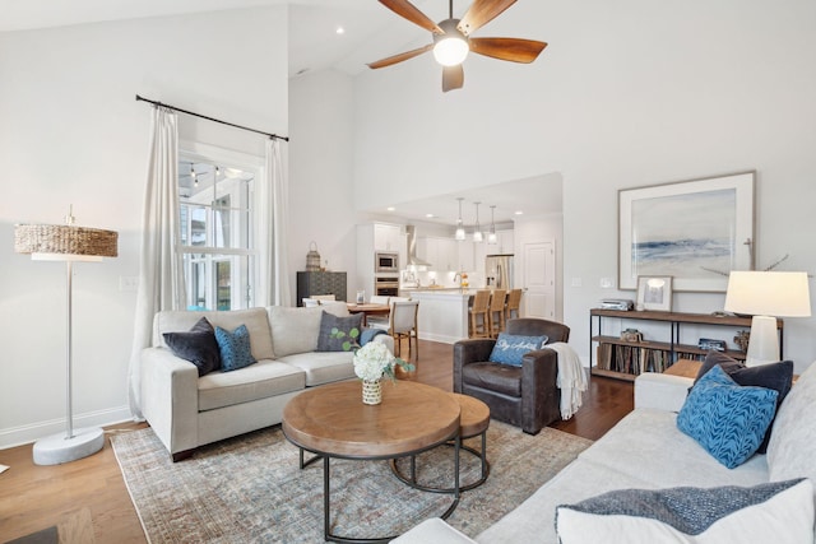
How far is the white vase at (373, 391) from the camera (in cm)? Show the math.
Edge pixels: (372, 380), (372, 405)
Physical span ≈ 14.5 cm
Apparent span = 405 - 380 = 25 px
Focal length ≈ 390 px
Distance = focal length * physical span / apparent span = 390 * 14.5 / 25 = 226.2 cm
